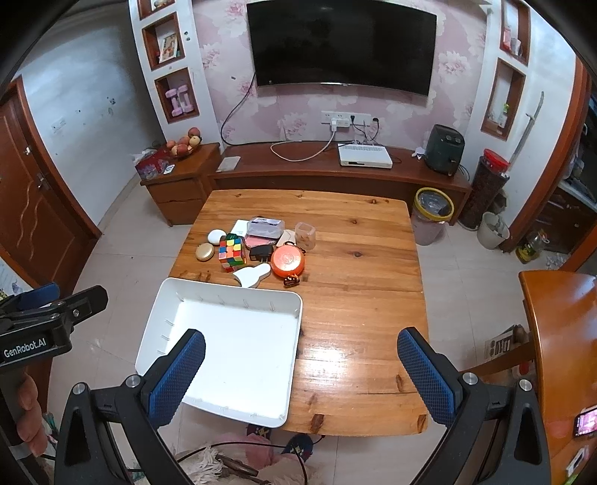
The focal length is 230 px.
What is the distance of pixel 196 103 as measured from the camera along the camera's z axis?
1137 mm

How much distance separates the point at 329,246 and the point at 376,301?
18.4 cm

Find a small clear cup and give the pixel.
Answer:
(305, 235)

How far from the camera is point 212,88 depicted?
112.6 centimetres

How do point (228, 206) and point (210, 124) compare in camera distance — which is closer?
point (228, 206)

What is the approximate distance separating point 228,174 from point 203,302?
1.068m

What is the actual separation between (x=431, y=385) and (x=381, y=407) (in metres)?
0.378

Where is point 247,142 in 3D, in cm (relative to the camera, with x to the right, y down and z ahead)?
(-40.8, -90.7, 152.1)

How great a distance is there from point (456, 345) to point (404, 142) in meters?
1.374

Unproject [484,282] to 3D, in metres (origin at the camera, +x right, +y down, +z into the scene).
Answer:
(1.216, 0.125, 1.179)

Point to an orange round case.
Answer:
[287,261]

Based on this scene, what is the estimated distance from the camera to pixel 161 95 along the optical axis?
103.5 centimetres

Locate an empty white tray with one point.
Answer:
(295, 313)

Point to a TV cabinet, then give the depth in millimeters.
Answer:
(317,175), 1293 millimeters

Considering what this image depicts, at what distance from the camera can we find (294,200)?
682 millimetres

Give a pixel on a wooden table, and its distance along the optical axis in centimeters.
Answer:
(366, 284), 51.4 centimeters

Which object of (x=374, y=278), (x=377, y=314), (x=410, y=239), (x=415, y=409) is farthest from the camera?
(x=410, y=239)

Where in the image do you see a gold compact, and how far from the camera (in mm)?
[204, 251], 572 mm

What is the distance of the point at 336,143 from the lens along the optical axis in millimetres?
1442

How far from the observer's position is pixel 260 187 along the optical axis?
1.408 metres

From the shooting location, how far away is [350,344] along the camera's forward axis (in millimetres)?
439

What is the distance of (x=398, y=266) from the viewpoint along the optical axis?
1.756ft

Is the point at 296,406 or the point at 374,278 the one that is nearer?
the point at 296,406
